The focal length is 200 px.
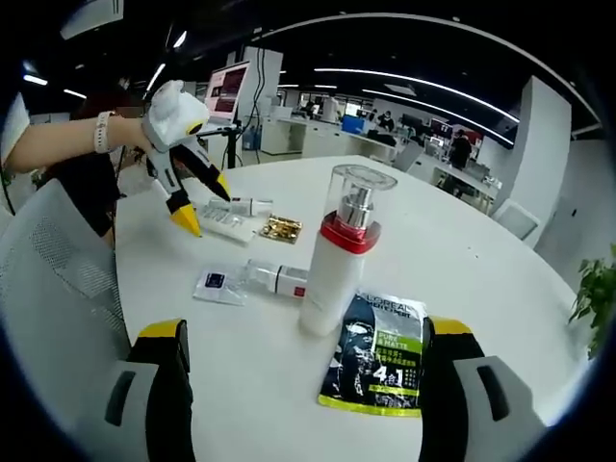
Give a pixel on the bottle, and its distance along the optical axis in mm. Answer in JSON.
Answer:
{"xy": [337, 255], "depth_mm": 135}

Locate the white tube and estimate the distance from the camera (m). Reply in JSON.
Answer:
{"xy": [226, 219], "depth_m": 0.316}

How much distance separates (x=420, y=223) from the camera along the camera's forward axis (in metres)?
0.455

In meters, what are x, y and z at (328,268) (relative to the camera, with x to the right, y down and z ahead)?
(0.017, 0.026, 0.144)

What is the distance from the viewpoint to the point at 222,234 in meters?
0.304

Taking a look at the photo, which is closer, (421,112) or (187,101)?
(187,101)

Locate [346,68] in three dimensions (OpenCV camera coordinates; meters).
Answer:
(1.055, -4.112, 3.842)

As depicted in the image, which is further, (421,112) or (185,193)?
(421,112)

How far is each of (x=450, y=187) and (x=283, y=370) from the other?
11.292 feet

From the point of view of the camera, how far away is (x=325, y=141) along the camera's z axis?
2.647 m

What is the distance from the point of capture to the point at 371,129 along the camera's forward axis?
242.3cm

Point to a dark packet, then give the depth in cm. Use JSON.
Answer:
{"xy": [377, 356], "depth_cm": 17.1}

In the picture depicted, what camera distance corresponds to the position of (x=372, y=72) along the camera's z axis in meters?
3.659

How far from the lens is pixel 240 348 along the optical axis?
16.7 cm

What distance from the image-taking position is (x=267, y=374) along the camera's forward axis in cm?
15.0

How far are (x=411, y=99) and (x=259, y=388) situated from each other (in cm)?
630.5

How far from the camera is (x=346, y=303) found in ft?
0.553

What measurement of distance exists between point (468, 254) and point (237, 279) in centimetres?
49.3

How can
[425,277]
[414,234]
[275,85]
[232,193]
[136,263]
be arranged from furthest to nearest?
[275,85], [232,193], [414,234], [425,277], [136,263]

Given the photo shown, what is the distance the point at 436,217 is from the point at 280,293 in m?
0.525

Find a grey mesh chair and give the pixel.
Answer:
(58, 289)
